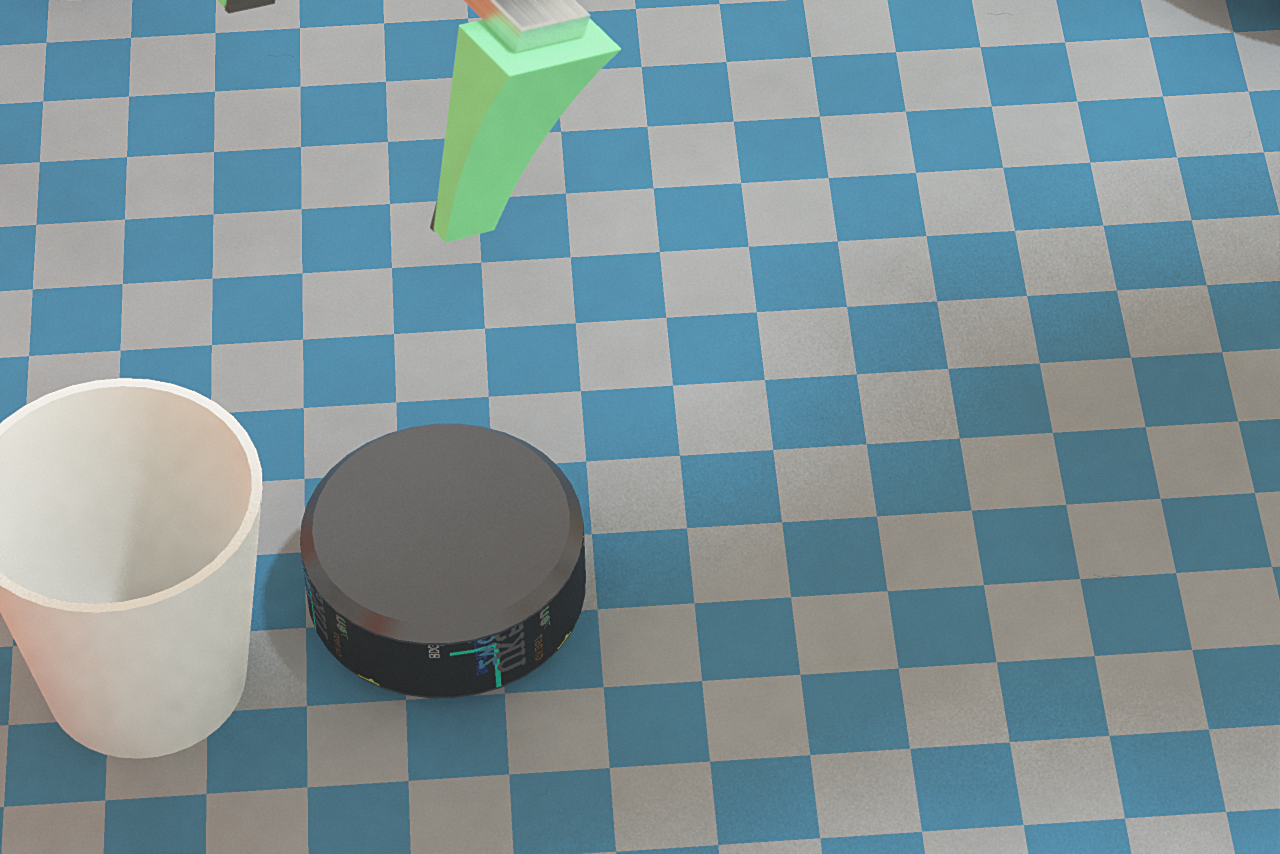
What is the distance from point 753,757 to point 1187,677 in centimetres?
13.3

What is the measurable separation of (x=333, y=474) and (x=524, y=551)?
0.066 m

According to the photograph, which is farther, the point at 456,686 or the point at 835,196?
the point at 835,196

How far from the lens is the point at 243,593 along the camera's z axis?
1.044 meters

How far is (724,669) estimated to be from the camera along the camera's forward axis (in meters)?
1.096

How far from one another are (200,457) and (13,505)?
0.183 feet

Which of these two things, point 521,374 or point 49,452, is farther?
point 521,374

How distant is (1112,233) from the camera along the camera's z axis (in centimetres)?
121.2

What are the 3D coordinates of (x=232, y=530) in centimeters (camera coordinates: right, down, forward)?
(-12.0, 3.0, 107.1)

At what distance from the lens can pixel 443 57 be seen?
127.2cm

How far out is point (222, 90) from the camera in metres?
1.263

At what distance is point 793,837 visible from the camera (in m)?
1.056

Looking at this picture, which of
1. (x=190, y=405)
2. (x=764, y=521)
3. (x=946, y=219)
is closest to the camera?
(x=190, y=405)

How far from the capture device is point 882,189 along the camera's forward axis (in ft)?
4.024

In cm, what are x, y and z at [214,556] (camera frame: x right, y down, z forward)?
(-12.7, 3.9, 108.9)

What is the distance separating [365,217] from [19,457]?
0.203 m

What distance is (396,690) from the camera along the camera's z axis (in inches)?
42.77
